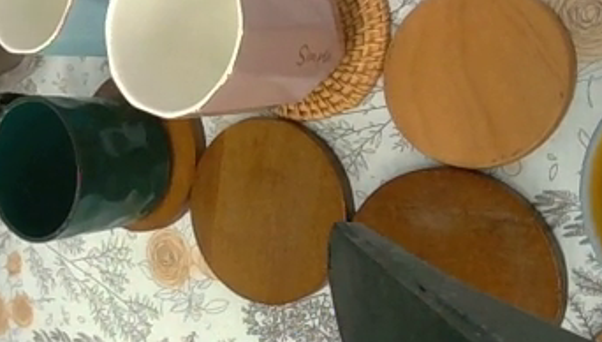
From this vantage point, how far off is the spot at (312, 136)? ~436 mm.
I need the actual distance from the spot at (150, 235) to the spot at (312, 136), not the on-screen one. ~150 mm.
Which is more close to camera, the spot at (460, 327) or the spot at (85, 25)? The spot at (460, 327).
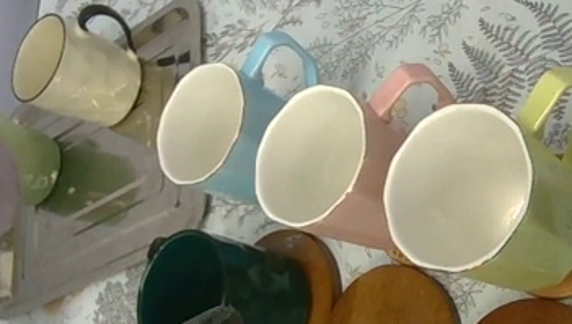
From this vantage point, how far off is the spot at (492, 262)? ~303 mm.
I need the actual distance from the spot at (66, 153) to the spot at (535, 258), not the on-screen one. ~629 mm.
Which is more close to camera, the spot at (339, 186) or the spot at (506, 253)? The spot at (506, 253).
